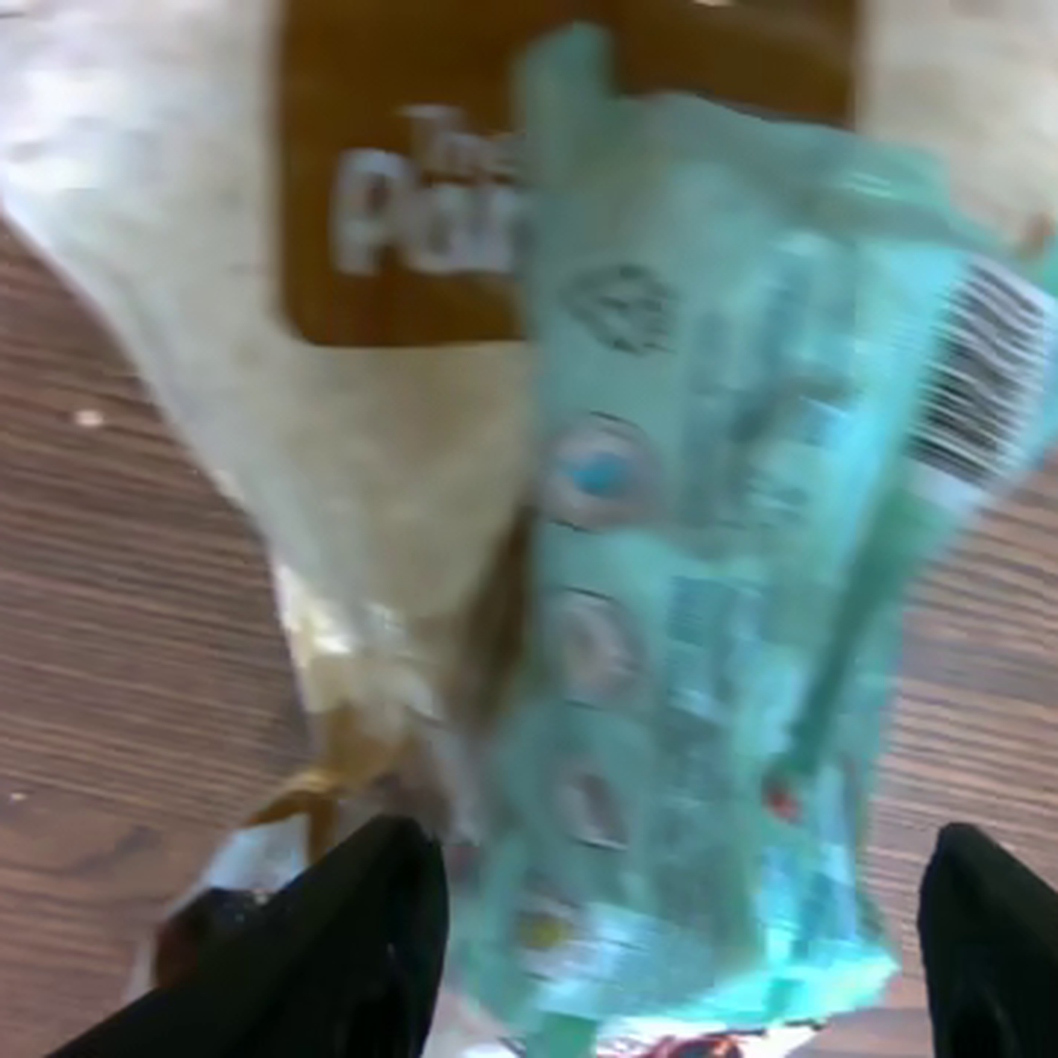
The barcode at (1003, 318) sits 107 mm from the camera.
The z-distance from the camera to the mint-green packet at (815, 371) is 103 mm.
